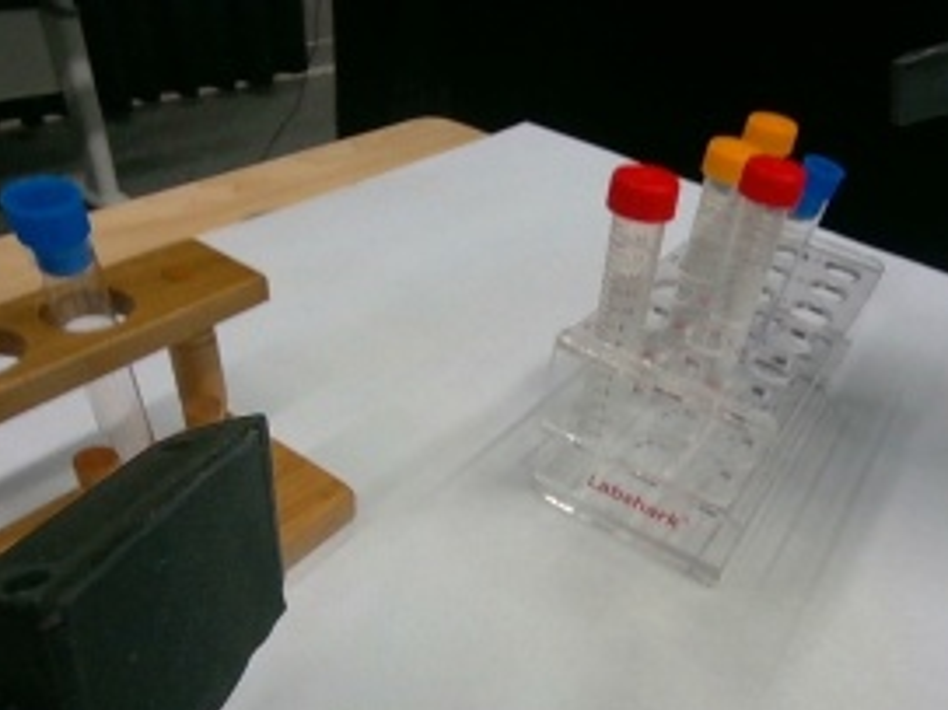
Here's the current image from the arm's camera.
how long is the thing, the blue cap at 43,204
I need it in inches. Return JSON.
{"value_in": 0.9}
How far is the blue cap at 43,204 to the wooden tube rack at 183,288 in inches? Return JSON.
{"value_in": 1.9}
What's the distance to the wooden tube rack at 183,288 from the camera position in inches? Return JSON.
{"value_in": 8.6}
